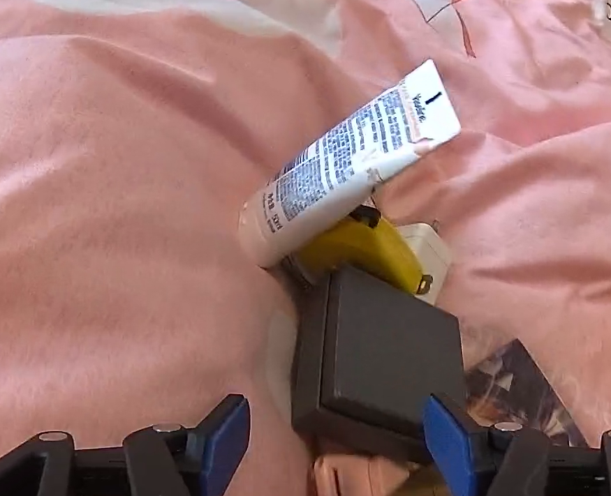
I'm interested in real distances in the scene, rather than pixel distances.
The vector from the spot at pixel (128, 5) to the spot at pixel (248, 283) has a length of 6.0 inches.
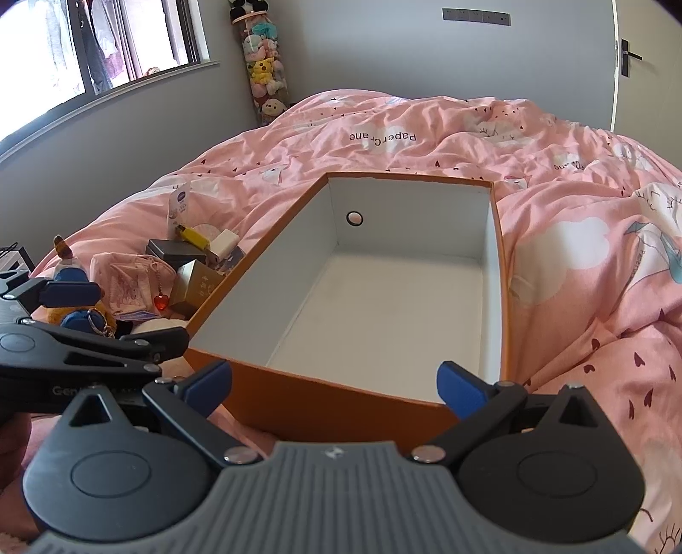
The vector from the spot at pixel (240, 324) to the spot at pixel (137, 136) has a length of 65.7 inches.
